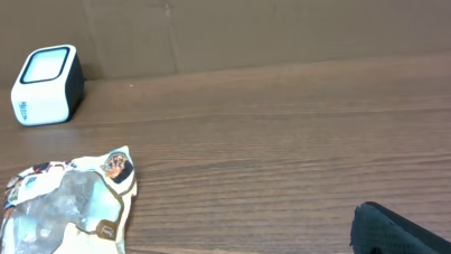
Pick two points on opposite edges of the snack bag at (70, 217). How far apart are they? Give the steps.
True size ≈ 12.6 cm
Edge pixels: (3, 217), (127, 217)
Apparent size = 127 − 3 = 124 px
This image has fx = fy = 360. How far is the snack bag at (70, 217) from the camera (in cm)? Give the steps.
Distance from the camera = focal length × true size ÷ apparent size = 360 × 12.6 ÷ 124 = 36.6 cm
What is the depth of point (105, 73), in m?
0.700
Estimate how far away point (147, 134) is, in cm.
48.9
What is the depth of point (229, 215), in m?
0.336
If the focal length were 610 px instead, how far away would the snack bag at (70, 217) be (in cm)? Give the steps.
Distance from the camera = focal length × true size ÷ apparent size = 610 × 12.6 ÷ 124 = 62.0 cm
